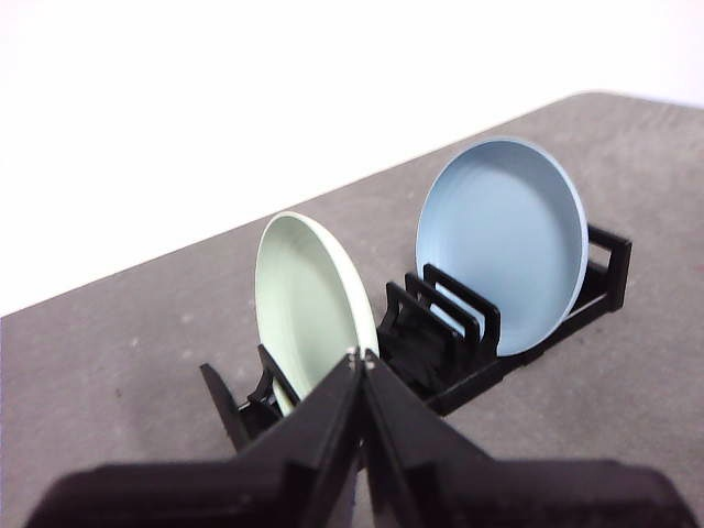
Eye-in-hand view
Of the green plate seen at (309, 307) and the spot at (141, 223), which has the smaller depth?
green plate seen at (309, 307)

Quick one: the blue plate seen at (501, 235) or the spot at (369, 352), which is farther out from the camera?
blue plate seen at (501, 235)

i need the depth for the spot at (136, 290)
Measure in millimetres. Digits only.
703

For the spot at (24, 265) and the spot at (684, 344), which is farther from the camera?
spot at (24, 265)

Work out how far the green plate seen at (309, 307) is from the blue plate seen at (501, 235). Measure in millimetres. Digits only.
203

What's the as-the-crow-flies distance from the spot at (141, 223) to the spot at (183, 321)? Measure in millimetres. Digits only.
213

The spot at (183, 321) is less than 300 millimetres from camera, true?
No.

how far away is the spot at (45, 279) from the camera in this shot
Measure in millimetres. Digits only.
714

